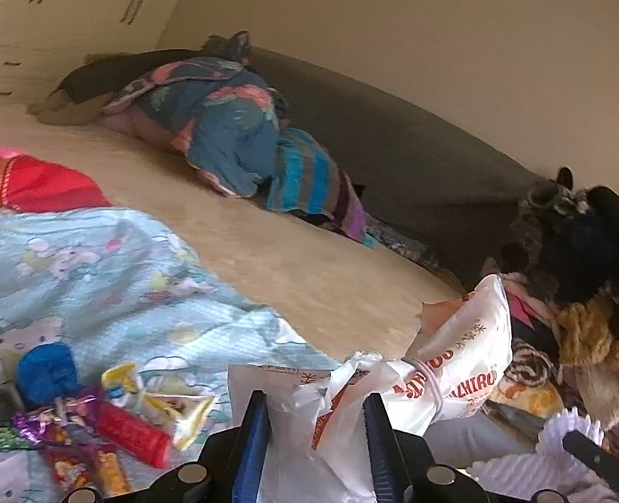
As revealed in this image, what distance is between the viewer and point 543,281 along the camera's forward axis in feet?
3.046

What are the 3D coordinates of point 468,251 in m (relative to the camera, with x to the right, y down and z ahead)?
(0.681, -0.018, 1.502)

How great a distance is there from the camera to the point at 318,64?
2.001 meters

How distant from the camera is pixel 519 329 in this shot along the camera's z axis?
37.90 inches

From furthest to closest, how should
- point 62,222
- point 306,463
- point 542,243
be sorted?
1. point 542,243
2. point 62,222
3. point 306,463

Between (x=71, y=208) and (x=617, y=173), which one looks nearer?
(x=71, y=208)

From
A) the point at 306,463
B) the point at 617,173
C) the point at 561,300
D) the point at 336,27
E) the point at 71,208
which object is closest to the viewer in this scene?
the point at 306,463

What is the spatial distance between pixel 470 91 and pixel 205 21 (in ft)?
6.446

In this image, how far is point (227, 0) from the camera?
2.267m

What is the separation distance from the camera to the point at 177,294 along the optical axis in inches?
18.54

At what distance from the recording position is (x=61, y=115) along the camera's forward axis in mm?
1158

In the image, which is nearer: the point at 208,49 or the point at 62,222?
the point at 62,222

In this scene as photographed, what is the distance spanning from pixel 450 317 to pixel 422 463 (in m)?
0.103

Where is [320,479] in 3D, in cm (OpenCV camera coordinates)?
(0.4, 7.6, 10.8)

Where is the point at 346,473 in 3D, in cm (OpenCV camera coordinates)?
(1.2, 7.2, 10.6)

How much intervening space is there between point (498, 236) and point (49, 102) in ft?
6.490

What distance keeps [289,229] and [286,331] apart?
23.81 inches

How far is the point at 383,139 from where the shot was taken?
1.667 m

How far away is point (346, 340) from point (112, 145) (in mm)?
1066

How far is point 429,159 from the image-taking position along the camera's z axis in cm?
158.7

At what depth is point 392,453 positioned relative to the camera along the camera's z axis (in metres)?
0.082

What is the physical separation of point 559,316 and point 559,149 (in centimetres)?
103.9

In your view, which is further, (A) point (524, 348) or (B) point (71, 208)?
(A) point (524, 348)
